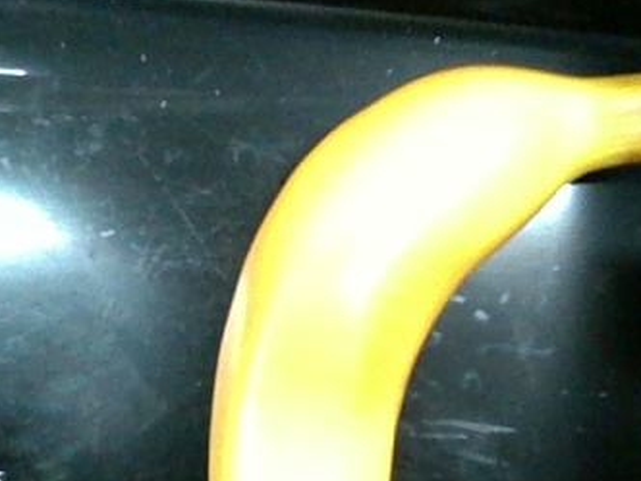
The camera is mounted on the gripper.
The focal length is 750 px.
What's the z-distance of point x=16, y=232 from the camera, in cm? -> 16.4 centimetres
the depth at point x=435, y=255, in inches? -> 5.2 inches
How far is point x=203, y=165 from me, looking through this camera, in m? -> 0.165 metres
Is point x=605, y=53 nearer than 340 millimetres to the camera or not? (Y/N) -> Y
